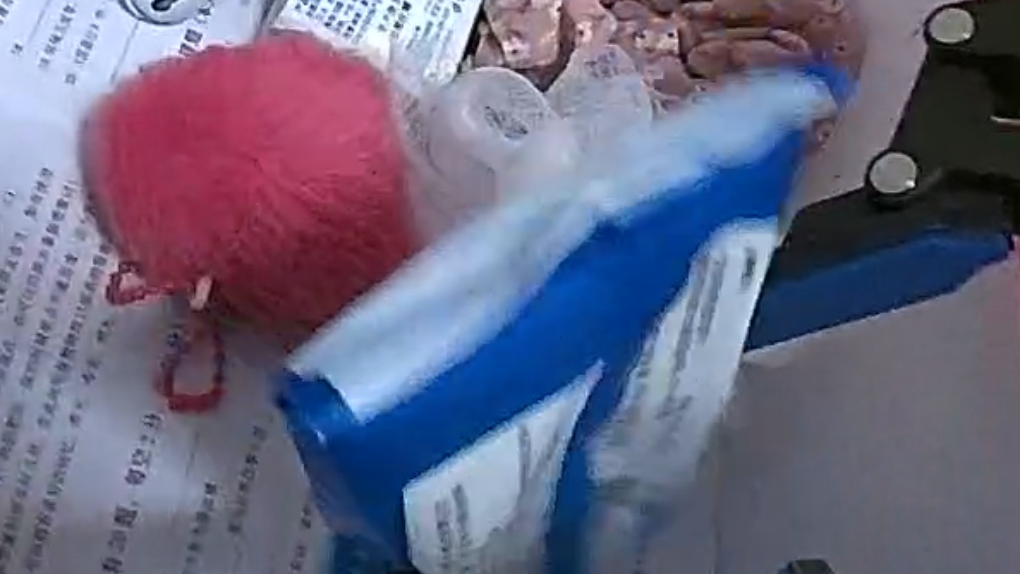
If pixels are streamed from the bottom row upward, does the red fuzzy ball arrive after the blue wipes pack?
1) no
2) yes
2
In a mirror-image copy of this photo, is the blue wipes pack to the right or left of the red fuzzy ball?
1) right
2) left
2
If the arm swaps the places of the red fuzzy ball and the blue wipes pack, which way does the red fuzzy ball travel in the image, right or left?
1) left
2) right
2
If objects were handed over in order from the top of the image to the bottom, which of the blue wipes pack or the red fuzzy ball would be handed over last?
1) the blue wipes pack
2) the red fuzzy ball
1
